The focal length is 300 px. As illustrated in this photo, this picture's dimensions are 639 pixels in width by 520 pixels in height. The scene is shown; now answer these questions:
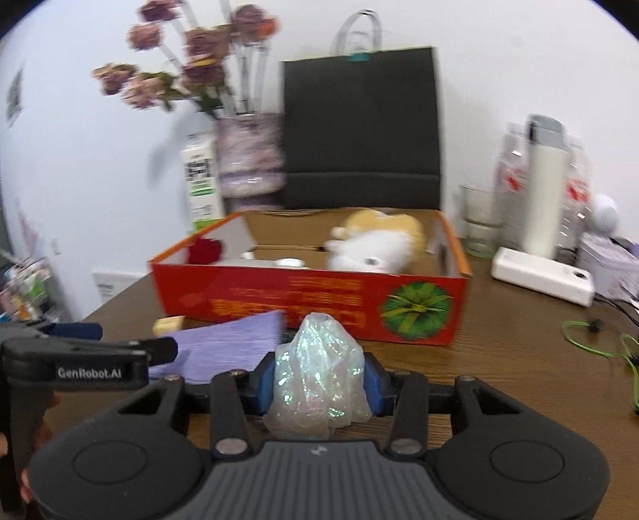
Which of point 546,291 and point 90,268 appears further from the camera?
point 90,268

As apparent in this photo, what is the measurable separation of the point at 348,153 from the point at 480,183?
260mm

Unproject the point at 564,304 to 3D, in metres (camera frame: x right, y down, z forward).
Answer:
(0.310, 0.021, 0.283)

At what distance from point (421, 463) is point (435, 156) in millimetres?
420

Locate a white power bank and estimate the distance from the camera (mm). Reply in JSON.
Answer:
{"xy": [543, 276], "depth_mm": 303}

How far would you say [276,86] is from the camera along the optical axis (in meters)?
0.49

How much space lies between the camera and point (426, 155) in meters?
0.38

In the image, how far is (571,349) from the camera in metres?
0.21

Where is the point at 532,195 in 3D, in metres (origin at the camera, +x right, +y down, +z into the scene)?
(0.307, -0.134, 0.334)

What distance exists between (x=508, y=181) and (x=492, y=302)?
9.95 inches

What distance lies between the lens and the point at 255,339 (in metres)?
0.24

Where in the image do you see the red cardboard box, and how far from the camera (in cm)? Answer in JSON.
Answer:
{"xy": [304, 296], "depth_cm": 26.0}

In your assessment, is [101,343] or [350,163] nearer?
[101,343]

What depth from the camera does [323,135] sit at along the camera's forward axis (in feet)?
1.39

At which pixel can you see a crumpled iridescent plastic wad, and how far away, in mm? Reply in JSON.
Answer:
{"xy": [320, 360], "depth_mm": 120}

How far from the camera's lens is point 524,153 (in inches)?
15.03

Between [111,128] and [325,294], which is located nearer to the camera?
[325,294]

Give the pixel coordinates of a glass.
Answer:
[479,220]

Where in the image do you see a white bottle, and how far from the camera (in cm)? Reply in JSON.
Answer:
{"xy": [545, 188], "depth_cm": 31.2}

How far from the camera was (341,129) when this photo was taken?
41.3 centimetres

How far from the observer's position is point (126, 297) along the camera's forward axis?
39.4 centimetres

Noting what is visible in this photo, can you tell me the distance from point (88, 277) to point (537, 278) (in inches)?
58.35

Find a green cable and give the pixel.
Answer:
[590, 349]
